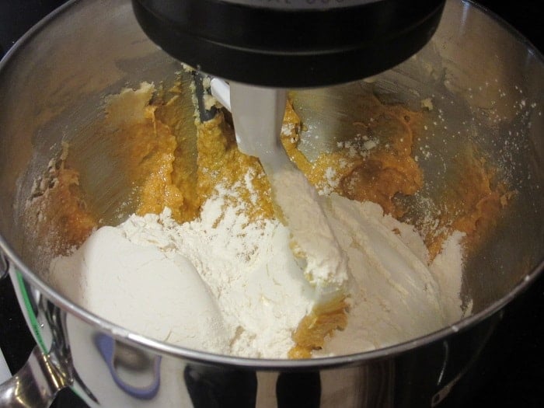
Q1. From this vantage point, how far off is the spot at (350, 138)? Reply in plain English.
A1. 361 mm, roughly.

Q2. Distance of the white flour at pixel (259, 281) relative to the orange cookie dough at pixel (238, 172)? Reply in plain English.
A2. I get 52 mm.

Q3. How far does the camera sit from the white flour at pixel (259, 281)? Reply in plain English.
A3. It's about 332 mm away.

Q4. I'm checking: the orange cookie dough at pixel (238, 172) further than 200 mm from the camera?
A4. yes

Q5. Distance, the spot at (92, 235) to the spot at (470, 228)? Reply in plain English.
A5. Looks like 143 mm.

Q6. How much is the distance from the spot at (85, 90) to the spot at (350, 138)? Reply in plain English.
A6. It's about 109 mm.

Q7. What's the distance to the spot at (85, 90) from the camera position? Reply in plain English.
A7. 322 mm, roughly.

